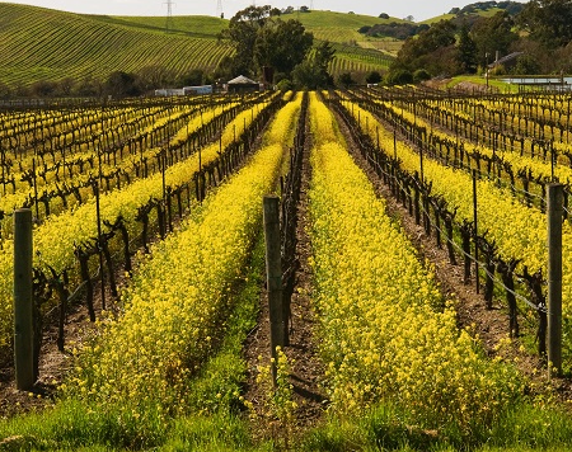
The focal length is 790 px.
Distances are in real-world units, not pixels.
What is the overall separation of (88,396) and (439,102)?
5836 cm

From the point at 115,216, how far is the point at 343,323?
9029 millimetres

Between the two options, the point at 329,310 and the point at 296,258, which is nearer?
the point at 329,310

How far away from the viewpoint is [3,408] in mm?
8625

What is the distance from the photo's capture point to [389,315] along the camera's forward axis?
30.5 ft

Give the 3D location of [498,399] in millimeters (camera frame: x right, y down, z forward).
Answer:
(2058, 1675, 7749)

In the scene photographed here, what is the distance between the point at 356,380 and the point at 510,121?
44414 millimetres

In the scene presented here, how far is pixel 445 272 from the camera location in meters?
14.4

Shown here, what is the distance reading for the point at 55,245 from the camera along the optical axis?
573 inches

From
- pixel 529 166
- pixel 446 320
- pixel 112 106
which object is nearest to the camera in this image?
pixel 446 320

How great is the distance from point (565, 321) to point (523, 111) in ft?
152

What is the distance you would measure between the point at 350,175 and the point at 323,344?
14.0 meters

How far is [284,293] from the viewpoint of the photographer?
1044 centimetres

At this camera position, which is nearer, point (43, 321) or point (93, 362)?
point (93, 362)

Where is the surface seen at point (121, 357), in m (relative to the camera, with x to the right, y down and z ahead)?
(-1.86, 1.48, 8.91)

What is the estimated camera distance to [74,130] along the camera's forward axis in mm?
52665

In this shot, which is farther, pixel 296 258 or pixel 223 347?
pixel 296 258

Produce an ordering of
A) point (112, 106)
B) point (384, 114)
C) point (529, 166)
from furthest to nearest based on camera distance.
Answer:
point (112, 106) > point (384, 114) > point (529, 166)

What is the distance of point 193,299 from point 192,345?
846 millimetres

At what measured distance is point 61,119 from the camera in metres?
61.3

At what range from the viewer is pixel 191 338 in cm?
986

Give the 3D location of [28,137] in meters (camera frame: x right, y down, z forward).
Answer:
(-16.99, -5.83, 51.47)

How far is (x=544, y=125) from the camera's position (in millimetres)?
45439
